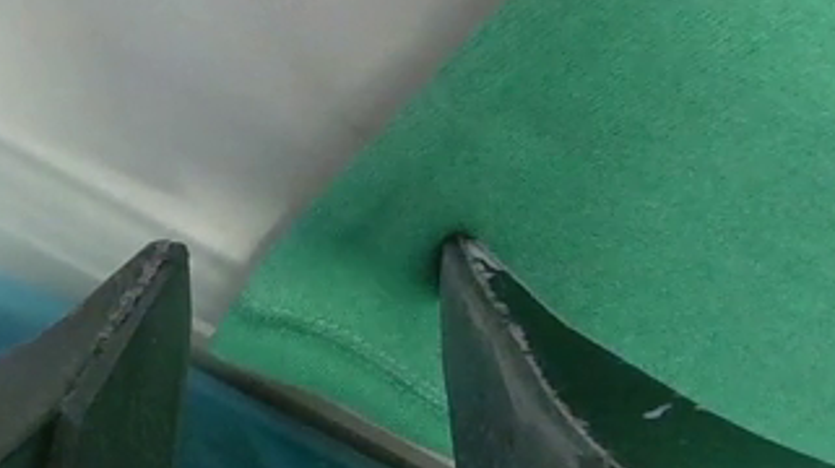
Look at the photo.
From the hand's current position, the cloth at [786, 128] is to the right.
